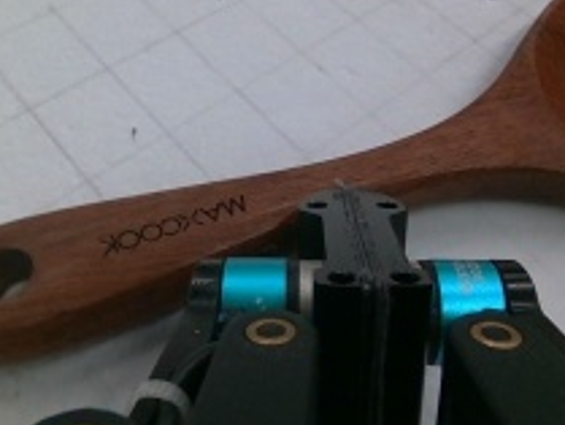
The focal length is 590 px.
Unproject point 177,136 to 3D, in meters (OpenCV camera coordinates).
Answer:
(-0.023, -0.016, 0.128)

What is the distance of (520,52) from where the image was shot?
0.14 metres

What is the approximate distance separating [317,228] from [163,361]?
0.03 m

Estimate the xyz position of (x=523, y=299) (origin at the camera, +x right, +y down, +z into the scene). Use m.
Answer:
(0.032, 0.012, 0.078)

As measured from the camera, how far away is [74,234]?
0.10m

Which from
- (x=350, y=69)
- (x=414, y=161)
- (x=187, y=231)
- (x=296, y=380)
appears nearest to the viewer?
(x=296, y=380)

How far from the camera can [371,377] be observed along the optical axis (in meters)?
0.07

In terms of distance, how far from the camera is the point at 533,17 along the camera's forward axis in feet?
0.52

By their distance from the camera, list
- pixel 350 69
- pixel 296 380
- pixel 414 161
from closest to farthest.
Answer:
pixel 296 380
pixel 414 161
pixel 350 69

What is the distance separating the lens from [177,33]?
0.14 meters

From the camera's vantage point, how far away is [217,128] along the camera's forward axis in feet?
0.42

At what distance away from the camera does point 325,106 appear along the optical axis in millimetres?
135

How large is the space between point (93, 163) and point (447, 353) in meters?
0.08

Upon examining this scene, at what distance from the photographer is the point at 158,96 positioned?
0.13 m

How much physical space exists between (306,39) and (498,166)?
0.187ft

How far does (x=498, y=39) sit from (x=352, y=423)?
4.52 inches

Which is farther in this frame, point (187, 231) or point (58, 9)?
point (58, 9)

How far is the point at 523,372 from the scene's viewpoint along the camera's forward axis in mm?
62

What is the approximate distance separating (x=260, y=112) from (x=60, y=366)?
6.7 centimetres

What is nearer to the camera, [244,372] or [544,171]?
[244,372]

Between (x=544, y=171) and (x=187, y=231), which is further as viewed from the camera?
(x=544, y=171)

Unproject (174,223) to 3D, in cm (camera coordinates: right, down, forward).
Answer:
(-1.7, 0.2, 9.4)

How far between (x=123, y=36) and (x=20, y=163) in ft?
0.14
